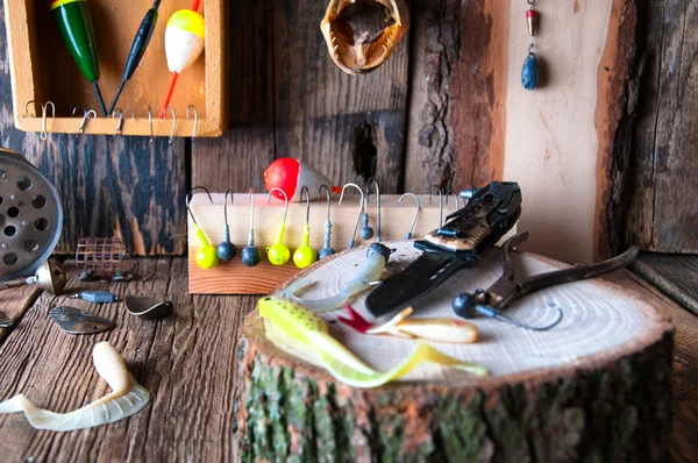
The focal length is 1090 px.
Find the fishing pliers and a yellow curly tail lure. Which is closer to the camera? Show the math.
Fishing pliers: at (529, 285), depth ≈ 65.3 cm
Yellow curly tail lure: at (344, 357), depth ≈ 57.6 cm
Comparison: 57.6 < 65.3
Answer: yellow curly tail lure
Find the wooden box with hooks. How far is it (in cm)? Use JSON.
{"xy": [292, 240], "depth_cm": 86.1}
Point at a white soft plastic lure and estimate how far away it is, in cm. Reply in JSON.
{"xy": [348, 289], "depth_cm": 65.7}
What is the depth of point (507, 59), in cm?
89.9
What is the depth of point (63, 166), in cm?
93.6
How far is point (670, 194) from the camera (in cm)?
95.0
